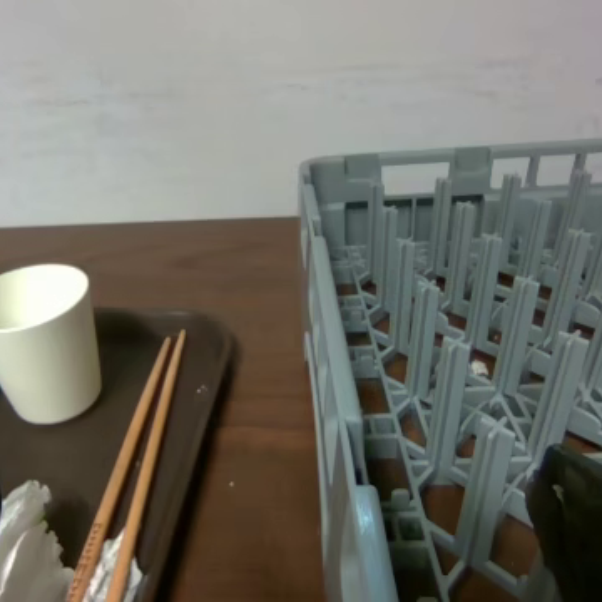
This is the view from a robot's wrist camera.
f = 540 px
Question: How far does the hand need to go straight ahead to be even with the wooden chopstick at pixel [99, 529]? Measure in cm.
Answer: about 12.7 cm

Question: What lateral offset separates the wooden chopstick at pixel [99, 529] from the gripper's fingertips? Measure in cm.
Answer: left: 8.0 cm

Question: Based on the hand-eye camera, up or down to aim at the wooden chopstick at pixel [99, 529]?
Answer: down

